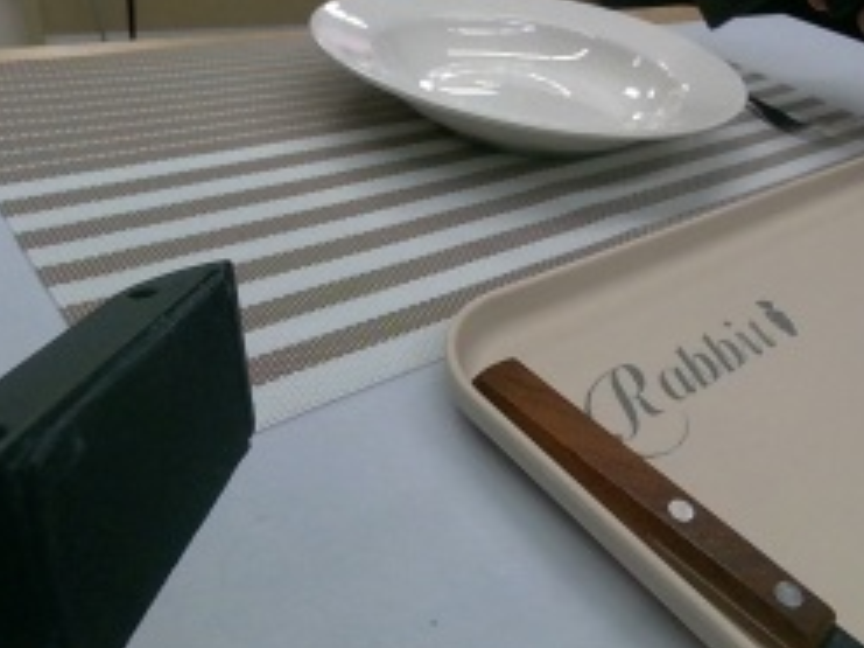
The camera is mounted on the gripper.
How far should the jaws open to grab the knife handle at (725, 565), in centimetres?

~1.3 centimetres

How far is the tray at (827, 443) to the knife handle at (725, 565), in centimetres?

~7.1 centimetres

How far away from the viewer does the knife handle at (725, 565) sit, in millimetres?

~158 millimetres

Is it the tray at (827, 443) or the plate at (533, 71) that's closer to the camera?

the tray

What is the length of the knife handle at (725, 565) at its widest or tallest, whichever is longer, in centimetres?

~9.7 centimetres

